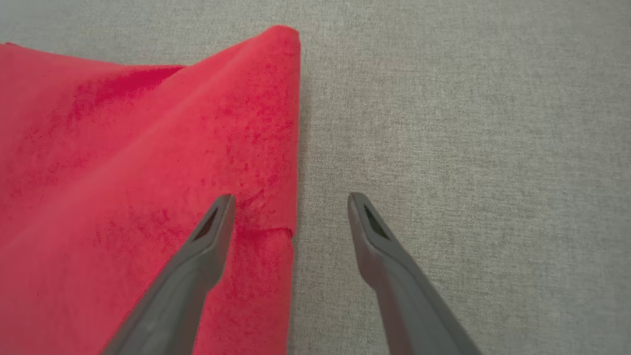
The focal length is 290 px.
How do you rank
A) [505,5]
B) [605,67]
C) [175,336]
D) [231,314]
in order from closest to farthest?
[175,336] → [231,314] → [605,67] → [505,5]

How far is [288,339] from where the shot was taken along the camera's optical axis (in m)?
0.127

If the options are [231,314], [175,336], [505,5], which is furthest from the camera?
[505,5]

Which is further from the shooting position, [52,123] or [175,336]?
[52,123]

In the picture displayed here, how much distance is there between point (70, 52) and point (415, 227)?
0.268m

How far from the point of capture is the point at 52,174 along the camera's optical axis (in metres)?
0.144

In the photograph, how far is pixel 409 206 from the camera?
0.143m

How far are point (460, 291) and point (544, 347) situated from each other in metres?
0.039

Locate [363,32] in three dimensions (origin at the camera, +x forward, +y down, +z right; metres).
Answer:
(0.184, -0.091, 0.030)

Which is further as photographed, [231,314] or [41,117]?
[41,117]

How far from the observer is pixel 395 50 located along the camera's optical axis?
6.96 inches

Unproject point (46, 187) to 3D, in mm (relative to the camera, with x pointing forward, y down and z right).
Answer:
(142, 5, -145)

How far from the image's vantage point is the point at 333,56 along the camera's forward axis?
178 millimetres

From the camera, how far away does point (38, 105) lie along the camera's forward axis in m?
0.146

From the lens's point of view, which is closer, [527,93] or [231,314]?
[231,314]

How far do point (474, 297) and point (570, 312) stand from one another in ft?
0.133

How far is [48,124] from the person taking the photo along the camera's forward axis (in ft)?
0.480

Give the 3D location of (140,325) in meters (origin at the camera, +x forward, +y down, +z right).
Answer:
(0.058, 0.032, -0.038)

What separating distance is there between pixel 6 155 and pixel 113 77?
71 millimetres

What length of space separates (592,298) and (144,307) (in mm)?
173

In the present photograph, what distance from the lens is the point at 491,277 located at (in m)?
0.129

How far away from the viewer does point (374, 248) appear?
87 mm
